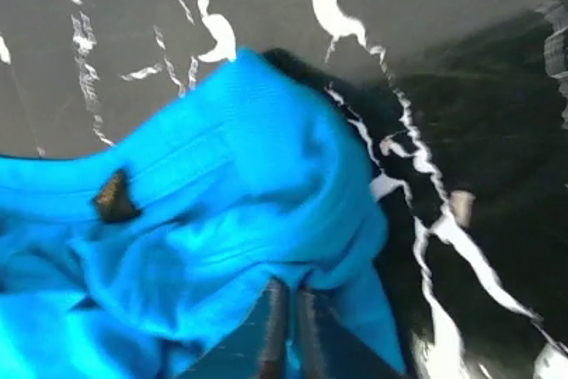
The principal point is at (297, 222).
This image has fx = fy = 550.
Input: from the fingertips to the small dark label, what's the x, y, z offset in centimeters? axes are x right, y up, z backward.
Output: (-5.4, 2.4, -2.0)
